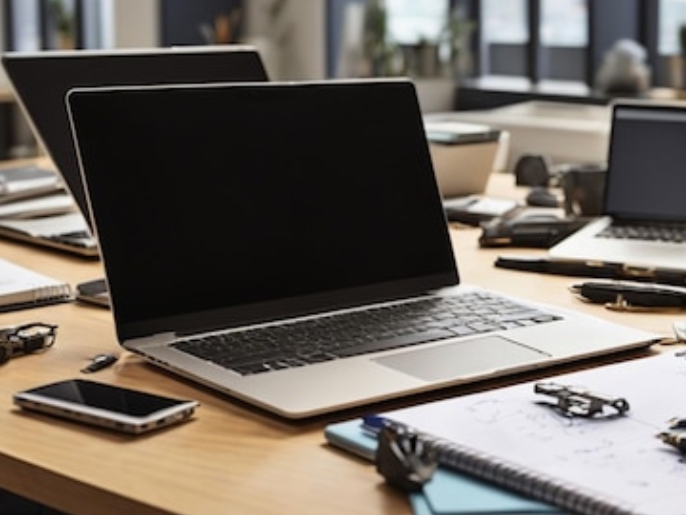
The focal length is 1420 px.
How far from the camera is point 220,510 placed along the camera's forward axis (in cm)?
114

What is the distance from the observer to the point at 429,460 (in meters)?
1.17

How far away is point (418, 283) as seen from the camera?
179 cm

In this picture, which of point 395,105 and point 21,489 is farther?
point 395,105

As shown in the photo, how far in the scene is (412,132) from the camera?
1.84 m

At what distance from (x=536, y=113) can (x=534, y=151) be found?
0.98 metres

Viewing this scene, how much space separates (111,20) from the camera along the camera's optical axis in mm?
8640

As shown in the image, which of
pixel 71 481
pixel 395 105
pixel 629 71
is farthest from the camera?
pixel 629 71

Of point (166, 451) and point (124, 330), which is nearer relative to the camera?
point (166, 451)

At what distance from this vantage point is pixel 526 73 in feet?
21.0

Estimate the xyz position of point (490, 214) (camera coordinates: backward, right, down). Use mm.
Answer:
(-2588, 271, -79)

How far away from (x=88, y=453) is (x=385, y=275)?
0.57 m

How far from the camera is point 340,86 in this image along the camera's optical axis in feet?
5.89

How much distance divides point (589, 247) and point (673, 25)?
3901 mm

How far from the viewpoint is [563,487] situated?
1088 mm

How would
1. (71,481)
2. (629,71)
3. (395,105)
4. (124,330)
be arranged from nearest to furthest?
1. (71,481)
2. (124,330)
3. (395,105)
4. (629,71)

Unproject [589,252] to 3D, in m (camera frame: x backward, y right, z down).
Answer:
(-2.14, 0.37, -0.01)

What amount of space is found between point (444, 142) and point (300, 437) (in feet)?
5.26

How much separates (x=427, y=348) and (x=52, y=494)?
46 centimetres

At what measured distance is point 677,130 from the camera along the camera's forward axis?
7.71ft

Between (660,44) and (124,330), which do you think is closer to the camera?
(124,330)

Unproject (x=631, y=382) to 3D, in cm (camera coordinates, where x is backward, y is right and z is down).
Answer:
(-140, 29, 12)

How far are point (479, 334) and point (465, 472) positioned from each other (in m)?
0.44
